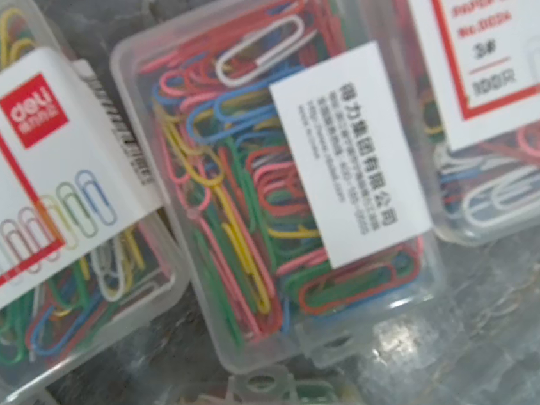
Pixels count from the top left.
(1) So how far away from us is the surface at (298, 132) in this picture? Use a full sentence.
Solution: The surface at (298, 132) lies at roughly 83mm from the camera.
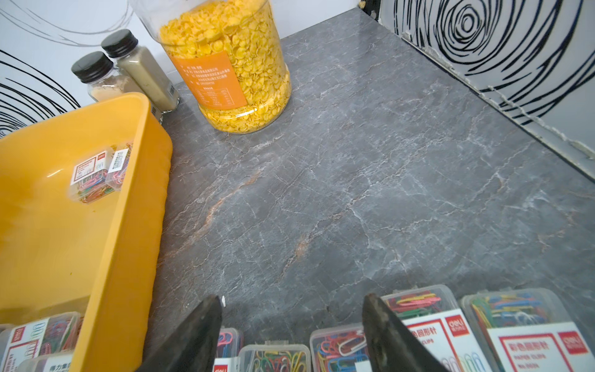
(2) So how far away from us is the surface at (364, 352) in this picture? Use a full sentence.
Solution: The surface at (364, 352) lies at roughly 138mm from the camera.
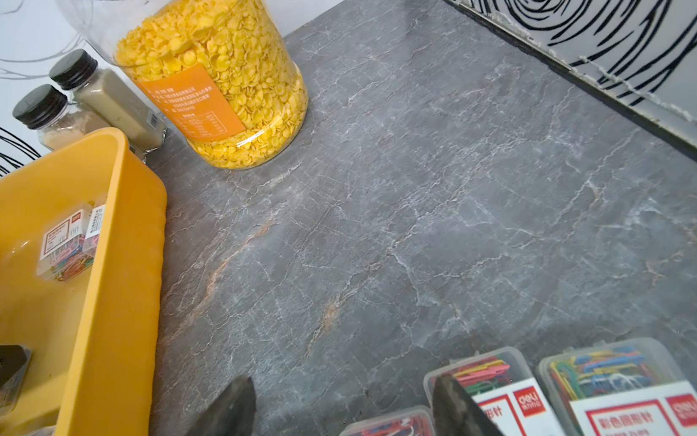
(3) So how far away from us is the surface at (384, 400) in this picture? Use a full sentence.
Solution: The surface at (384, 400) lies at roughly 168mm from the camera.
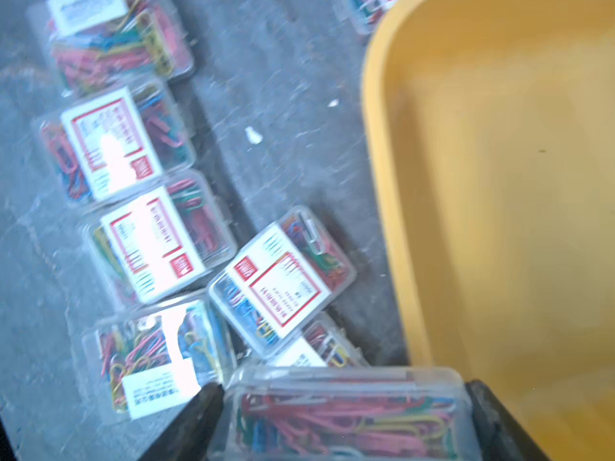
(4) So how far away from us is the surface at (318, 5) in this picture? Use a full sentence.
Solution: The surface at (318, 5) lies at roughly 203mm from the camera.
